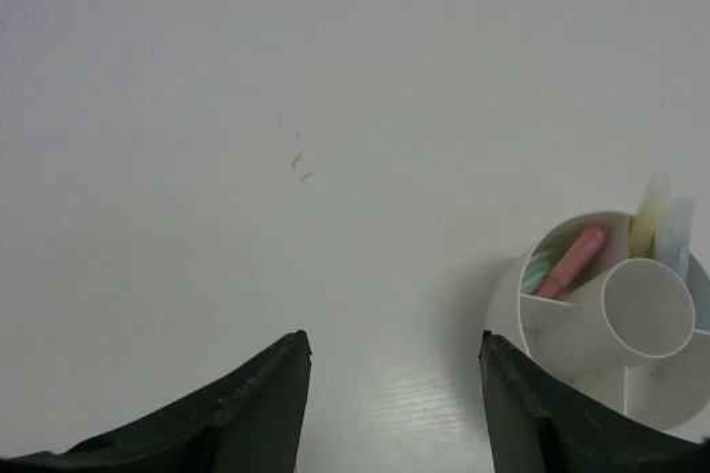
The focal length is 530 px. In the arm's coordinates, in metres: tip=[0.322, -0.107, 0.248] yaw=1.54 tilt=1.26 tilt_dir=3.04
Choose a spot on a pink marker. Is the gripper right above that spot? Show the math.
Pink marker: pixel (590, 243)
Where the gripper would land: (339, 433)
Gap right in the picture ~ 0.163 m
Gap up in the picture ~ 0.121 m
Picture right, in the arm's axes = (cos(yaw), sin(yaw)) = (cos(1.54), sin(1.54)) = (0.031, 1.000)
Picture up, in the arm's axes = (-sin(yaw), cos(yaw)) = (-1.000, 0.031)
Move = gap right * picture right + gap up * picture up = 0.163 * (0.031, 1.000) + 0.121 * (-1.000, 0.031) = (-0.116, 0.167) m
Goal = tip + move = (0.322, -0.107) + (-0.116, 0.167) = (0.206, 0.060) m
Distance to move = sqrt((-0.116)**2 + 0.167**2) = 0.203 m
Lined up (within 0.02 m)? 0.203 >= 0.02, so no
